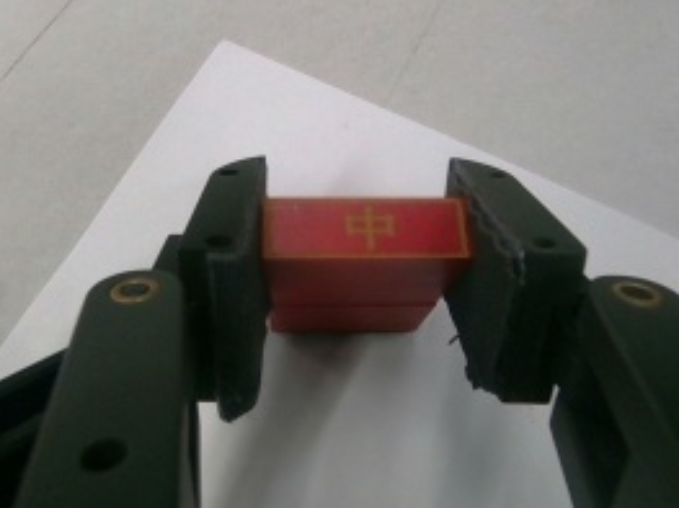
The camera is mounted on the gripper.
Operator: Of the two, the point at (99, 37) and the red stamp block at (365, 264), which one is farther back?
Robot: point at (99, 37)
